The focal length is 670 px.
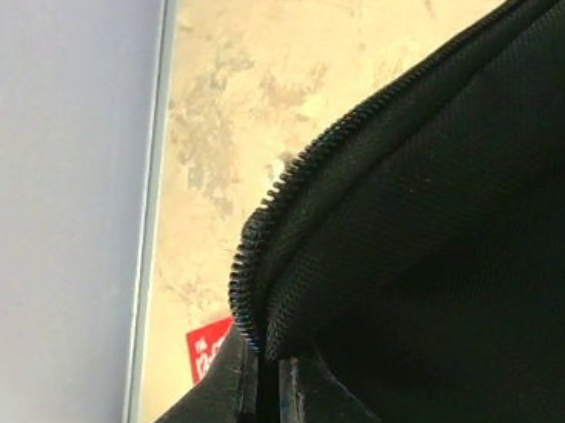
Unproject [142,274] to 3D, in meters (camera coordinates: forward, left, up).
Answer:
(0.678, 0.143, -0.065)

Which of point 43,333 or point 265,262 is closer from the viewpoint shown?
point 265,262

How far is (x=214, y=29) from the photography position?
0.522 metres

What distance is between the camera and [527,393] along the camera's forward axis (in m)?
0.174

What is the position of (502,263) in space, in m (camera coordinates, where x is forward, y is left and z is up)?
(0.174, -0.057, -0.014)

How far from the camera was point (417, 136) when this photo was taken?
0.117 m

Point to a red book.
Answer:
(210, 345)

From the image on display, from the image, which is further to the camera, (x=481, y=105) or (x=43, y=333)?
(x=43, y=333)

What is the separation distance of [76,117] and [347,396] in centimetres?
58.9

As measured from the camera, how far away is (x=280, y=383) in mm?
103

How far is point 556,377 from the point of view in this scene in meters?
0.177

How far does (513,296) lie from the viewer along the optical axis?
0.174 m

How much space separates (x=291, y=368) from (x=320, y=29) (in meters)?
0.338

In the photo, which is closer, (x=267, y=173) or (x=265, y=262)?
(x=265, y=262)

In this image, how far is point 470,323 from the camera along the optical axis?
0.170 m

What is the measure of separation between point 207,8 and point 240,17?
51 millimetres

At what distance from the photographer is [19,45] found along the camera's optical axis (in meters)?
0.595

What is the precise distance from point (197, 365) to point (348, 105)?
0.778 ft
